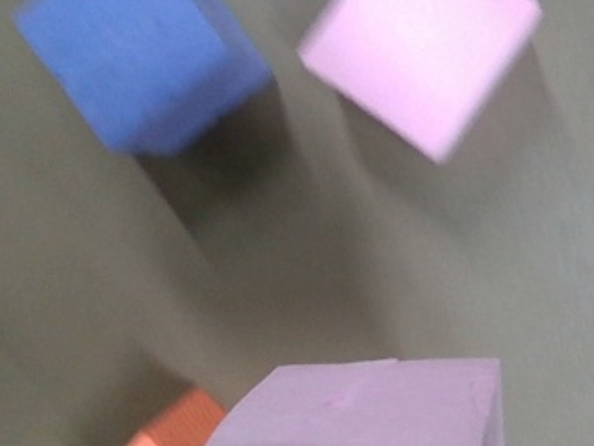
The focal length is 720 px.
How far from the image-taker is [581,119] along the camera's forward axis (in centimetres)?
28.4

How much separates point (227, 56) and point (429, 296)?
0.129 metres

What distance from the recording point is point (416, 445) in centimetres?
13.1

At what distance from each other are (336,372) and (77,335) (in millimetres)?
196

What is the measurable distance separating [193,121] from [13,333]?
5.33 inches

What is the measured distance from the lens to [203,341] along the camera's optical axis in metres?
0.329

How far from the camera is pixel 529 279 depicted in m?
0.294

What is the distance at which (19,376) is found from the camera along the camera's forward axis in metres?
0.351

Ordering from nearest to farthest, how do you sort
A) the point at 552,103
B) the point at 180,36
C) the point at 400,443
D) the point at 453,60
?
1. the point at 400,443
2. the point at 453,60
3. the point at 180,36
4. the point at 552,103

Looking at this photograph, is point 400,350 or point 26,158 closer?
point 400,350

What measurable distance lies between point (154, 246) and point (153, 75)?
9.3cm

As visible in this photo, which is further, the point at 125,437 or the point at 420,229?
the point at 125,437

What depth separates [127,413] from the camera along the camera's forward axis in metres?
0.340

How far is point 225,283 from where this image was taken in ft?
1.067

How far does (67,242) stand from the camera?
1.118 feet

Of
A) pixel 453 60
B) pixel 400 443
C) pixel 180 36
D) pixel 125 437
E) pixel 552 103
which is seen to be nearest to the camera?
pixel 400 443

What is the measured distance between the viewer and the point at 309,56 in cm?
24.9

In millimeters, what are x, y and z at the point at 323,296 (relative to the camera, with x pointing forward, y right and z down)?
(315, 13, 32)

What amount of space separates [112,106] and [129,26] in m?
0.029

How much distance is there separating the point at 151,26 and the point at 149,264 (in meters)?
0.113

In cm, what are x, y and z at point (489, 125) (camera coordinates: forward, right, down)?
(29.3, 8.0, -4.1)

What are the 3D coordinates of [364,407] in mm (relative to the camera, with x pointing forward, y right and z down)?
(153, 15, 40)

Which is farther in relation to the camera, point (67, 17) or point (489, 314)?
point (489, 314)
